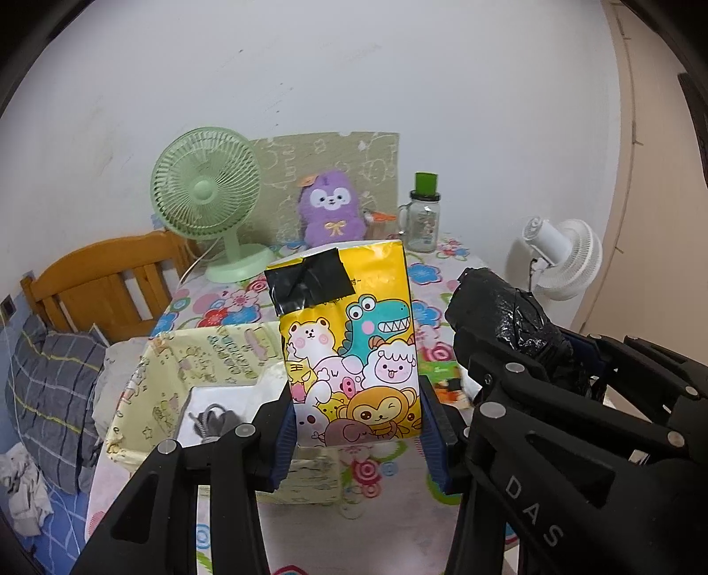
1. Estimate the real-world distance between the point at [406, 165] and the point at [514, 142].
About 382 millimetres apart.
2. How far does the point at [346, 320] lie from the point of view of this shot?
About 92 millimetres.
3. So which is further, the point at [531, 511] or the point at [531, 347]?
The point at [531, 347] is deeper.
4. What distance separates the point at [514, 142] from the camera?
I'd estimate 619 millimetres.
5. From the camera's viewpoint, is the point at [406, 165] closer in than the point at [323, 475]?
No.
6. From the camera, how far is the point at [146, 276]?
Somewhere near 621 millimetres.
